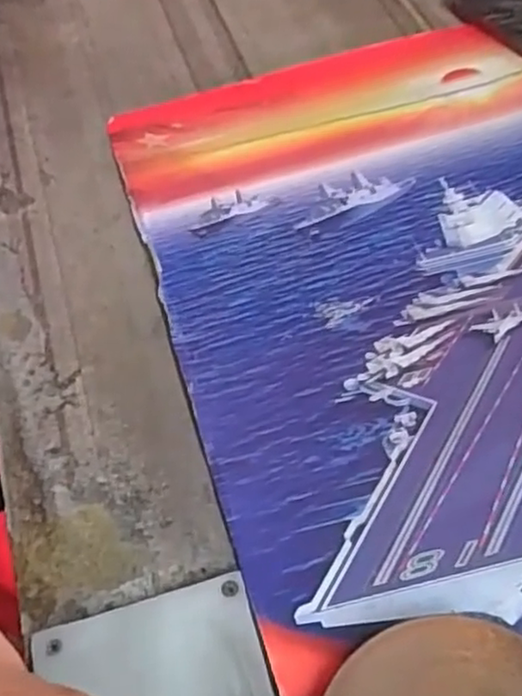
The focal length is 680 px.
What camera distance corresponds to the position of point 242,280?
0.406m

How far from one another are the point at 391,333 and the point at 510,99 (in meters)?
0.219

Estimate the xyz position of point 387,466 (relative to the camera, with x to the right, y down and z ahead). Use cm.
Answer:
(6.3, 5.9, 33.9)

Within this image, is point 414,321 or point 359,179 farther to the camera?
point 359,179

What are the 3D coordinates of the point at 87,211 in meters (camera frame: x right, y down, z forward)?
(-0.113, -0.089, 0.445)

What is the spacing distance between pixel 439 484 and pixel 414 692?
0.095 m

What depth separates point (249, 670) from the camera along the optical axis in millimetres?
290

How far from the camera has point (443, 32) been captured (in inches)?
20.13

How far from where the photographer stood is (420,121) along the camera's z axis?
464 mm

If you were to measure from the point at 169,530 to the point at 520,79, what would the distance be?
1.300 ft

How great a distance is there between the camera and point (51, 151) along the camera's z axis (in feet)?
1.579

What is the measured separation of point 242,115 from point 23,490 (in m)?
0.290

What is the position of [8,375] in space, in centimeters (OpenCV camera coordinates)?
(-13.9, 1.5, 37.9)

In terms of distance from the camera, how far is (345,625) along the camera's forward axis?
30.1 centimetres

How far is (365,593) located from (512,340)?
162 millimetres

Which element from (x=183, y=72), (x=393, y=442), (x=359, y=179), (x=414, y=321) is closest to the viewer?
(x=393, y=442)

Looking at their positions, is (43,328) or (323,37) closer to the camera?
(43,328)

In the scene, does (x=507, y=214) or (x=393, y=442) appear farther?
(x=507, y=214)

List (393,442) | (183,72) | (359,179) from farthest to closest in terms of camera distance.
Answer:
(183,72) → (359,179) → (393,442)

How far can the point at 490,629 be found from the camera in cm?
28.5

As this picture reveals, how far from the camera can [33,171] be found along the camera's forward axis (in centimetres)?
46.1

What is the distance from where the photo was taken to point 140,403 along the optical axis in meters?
0.366

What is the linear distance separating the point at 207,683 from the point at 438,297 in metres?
0.236
